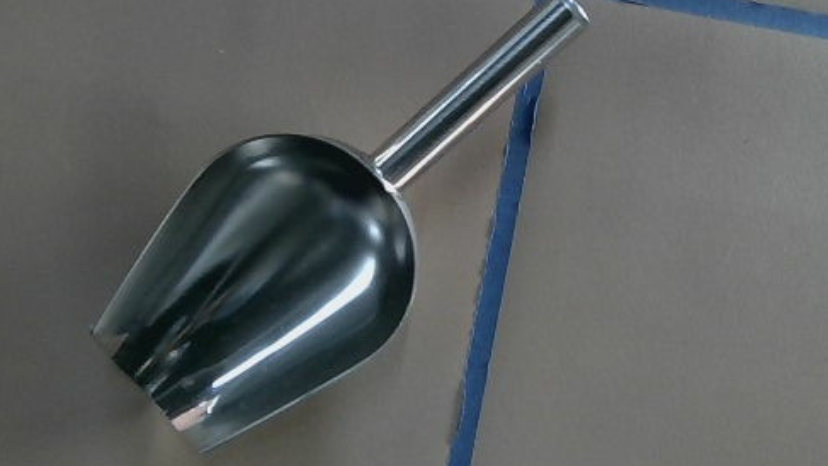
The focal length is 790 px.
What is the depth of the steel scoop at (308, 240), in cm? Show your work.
Physical size ≈ 23.2 cm
Endpoints: (152, 397), (549, 0)
Size in the image = √((549 − 152)² + (397 − 0)²) = 561 px
Distance = focal length × physical size / size in the image = 790 × 23.2 / 561 = 32.7 cm
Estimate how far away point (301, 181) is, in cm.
31.0
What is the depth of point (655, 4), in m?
0.336
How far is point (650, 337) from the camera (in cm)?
34.3
